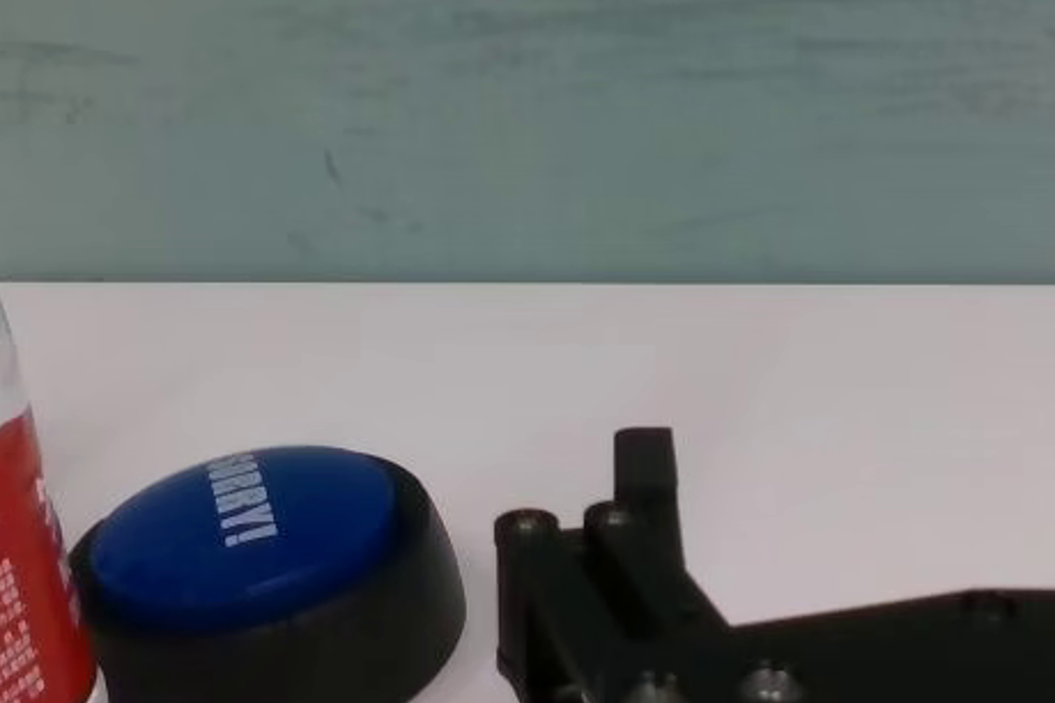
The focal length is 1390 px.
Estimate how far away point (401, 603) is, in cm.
29.0
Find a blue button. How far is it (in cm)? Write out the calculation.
Pixel: (247, 538)
Edge pixels: (95, 577), (394, 502)
Apparent size = √((394 − 95)² + (577 − 502)²) = 308 px
True size ≈ 6.2 cm
Distance from the camera = focal length × true size / apparent size = 1390 × 6.2 / 308 = 28.0 cm
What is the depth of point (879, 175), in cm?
48.1
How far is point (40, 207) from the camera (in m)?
0.58
